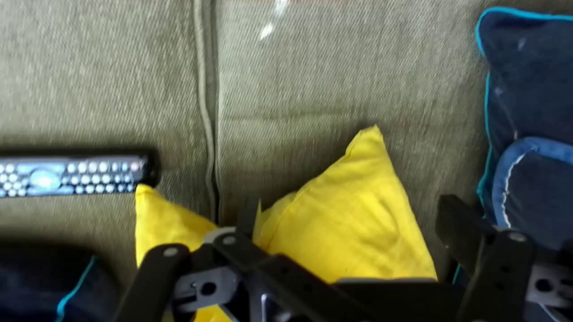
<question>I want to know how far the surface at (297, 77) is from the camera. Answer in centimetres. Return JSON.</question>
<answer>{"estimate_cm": 32.9}</answer>
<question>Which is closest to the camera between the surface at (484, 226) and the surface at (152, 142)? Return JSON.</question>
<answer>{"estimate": "surface at (484, 226)"}</answer>
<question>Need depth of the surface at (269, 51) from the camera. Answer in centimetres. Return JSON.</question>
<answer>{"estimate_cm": 31.6}</answer>
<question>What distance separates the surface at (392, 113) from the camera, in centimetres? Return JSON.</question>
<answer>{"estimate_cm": 35.6}</answer>
